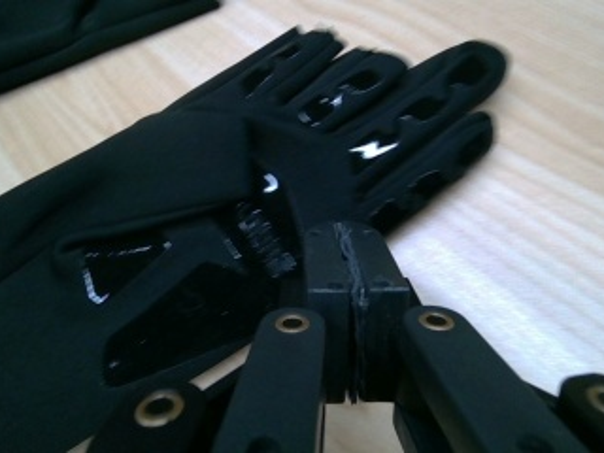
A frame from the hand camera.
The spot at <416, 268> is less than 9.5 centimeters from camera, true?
no

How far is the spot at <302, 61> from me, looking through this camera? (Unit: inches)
6.5 inches, roughly.

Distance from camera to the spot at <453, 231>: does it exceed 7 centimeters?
yes

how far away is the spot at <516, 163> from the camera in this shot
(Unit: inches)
Somewhere near 5.7 inches.

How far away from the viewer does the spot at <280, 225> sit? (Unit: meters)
It's roughly 0.120 meters from the lens.

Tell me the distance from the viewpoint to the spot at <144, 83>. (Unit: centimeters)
18.0 centimeters from the camera.

